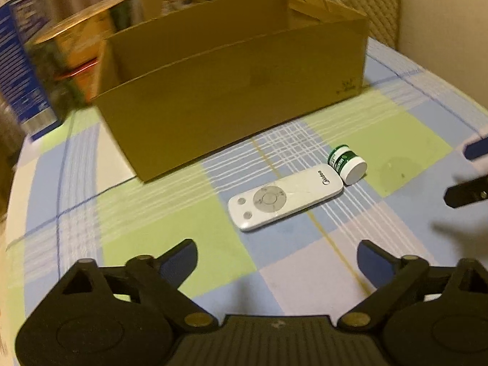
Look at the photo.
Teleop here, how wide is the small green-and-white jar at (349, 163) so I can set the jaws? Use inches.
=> 1in
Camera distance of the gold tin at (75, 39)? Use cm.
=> 30cm
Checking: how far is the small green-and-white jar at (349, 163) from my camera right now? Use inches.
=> 10in
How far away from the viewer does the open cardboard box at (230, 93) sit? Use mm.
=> 270mm
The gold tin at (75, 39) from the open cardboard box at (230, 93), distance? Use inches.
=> 12in
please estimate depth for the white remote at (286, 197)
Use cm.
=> 26cm
